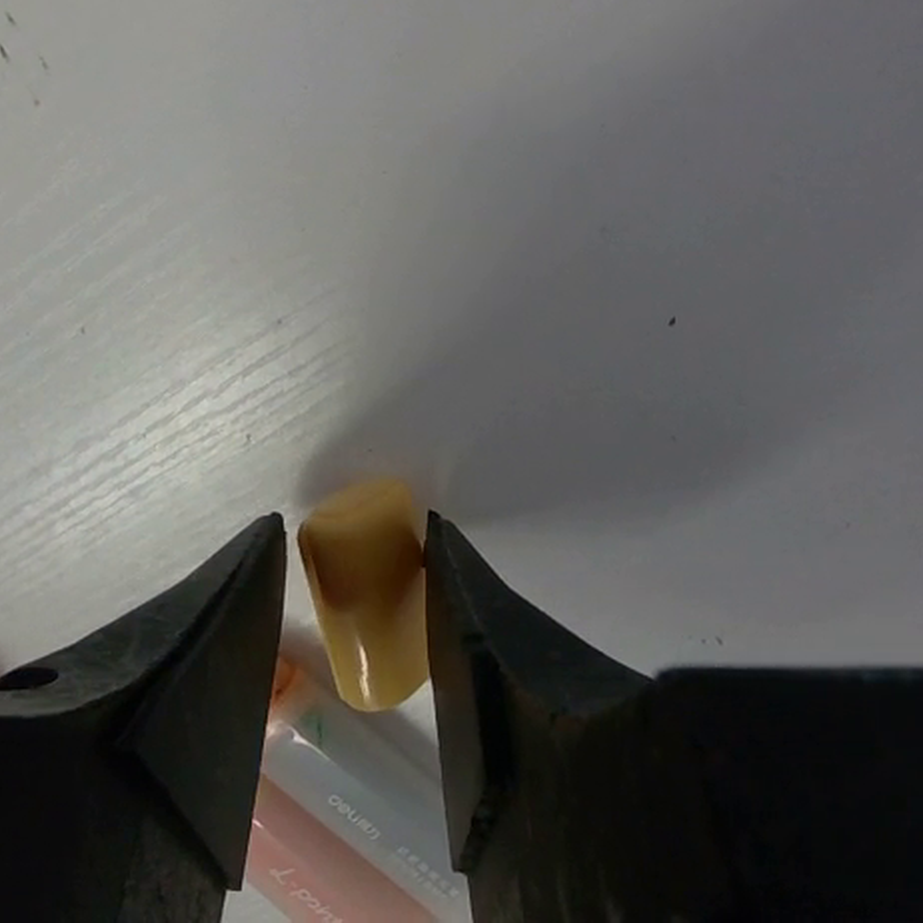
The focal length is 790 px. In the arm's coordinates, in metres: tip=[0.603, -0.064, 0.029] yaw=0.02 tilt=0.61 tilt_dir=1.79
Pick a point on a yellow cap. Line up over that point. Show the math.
Yellow cap: at (364, 614)
Where the gripper would land: (351, 537)
Error right in the image ≈ 0.004 m
Error up in the image ≈ -0.011 m
Image right, in the arm's axes = (cos(yaw), sin(yaw)) = (cos(0.02), sin(0.02)) = (1.000, 0.020)
Image up, in the arm's axes = (-sin(yaw), cos(yaw)) = (-0.020, 1.000)
Move = error right × image right + error up × image up = 0.004 × (1.000, 0.020) + (-0.011) × (-0.020, 1.000) = (0.004, -0.011) m
Goal = tip + move = (0.603, -0.064) + (0.004, -0.011) = (0.607, -0.075) m
Length of the move = √(0.004² + (-0.011)²) = 0.012 m
Lined up before moving (within 0.02 m)? 0.012 < 0.02, so yes
